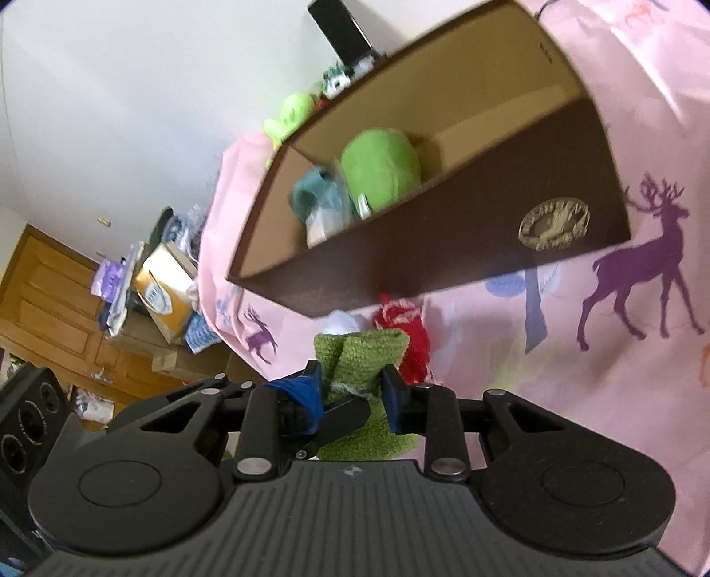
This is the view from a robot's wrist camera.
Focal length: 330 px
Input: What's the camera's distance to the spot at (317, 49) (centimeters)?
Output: 49.7 centimeters
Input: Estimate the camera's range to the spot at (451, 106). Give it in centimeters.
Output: 27.4 centimeters
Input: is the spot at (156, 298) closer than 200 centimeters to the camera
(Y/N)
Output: Y
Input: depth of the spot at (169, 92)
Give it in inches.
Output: 23.3 inches
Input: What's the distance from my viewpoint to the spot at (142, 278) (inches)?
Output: 27.7 inches
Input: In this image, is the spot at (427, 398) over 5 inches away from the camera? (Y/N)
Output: N
